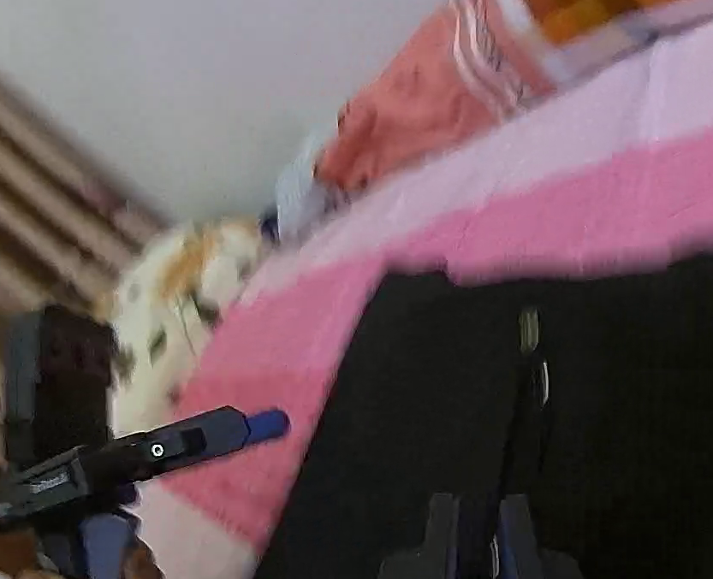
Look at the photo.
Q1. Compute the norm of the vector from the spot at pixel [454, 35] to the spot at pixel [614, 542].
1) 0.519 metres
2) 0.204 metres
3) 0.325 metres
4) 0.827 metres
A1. 1

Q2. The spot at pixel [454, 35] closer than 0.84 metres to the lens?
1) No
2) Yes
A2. 2

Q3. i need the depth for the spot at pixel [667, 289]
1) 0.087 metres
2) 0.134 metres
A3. 2

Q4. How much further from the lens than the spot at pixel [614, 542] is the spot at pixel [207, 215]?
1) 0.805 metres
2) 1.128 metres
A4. 2

